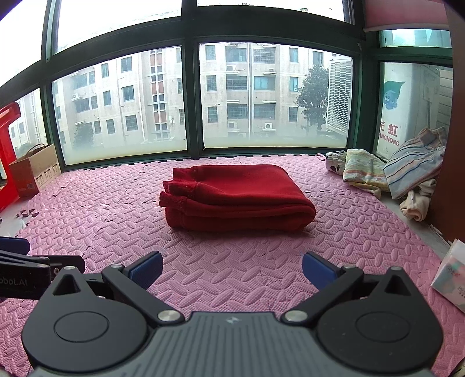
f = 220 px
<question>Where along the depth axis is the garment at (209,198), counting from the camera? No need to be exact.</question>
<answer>About 0.33 m.</answer>
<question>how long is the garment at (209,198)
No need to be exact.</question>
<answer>About 0.23 m.</answer>
